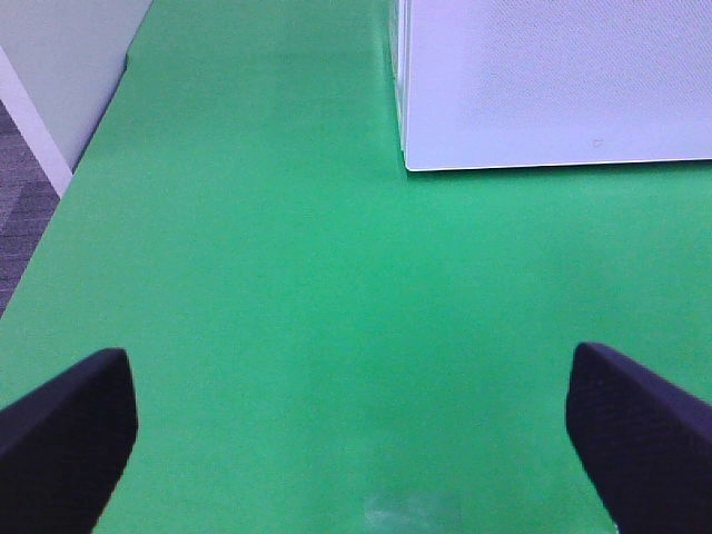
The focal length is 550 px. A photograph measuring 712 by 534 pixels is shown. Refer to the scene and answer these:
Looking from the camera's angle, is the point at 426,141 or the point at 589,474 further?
the point at 426,141

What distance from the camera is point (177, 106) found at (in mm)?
680

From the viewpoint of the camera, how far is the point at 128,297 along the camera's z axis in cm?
47.1

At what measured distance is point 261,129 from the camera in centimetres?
63.5

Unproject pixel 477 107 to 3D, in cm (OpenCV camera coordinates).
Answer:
(11.1, -12.1, 49.3)

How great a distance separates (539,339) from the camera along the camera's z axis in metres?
0.420

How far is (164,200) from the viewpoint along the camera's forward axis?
559mm

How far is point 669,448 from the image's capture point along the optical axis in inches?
3.47

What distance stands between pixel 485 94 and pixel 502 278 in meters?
0.162

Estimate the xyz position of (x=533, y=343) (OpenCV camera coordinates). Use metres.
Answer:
(0.136, 0.076, 0.418)

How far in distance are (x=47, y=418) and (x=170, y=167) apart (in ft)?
1.773

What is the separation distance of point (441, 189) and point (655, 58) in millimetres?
211

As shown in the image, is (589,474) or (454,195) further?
(454,195)

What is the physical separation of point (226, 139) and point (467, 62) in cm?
29.4

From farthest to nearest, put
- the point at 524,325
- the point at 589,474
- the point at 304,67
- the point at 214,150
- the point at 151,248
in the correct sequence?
the point at 304,67 > the point at 214,150 > the point at 151,248 > the point at 524,325 > the point at 589,474

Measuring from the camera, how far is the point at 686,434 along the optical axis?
0.275 feet

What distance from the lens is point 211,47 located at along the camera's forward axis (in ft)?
2.563

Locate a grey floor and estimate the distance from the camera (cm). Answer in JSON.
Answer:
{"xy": [22, 211], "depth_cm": 172.5}
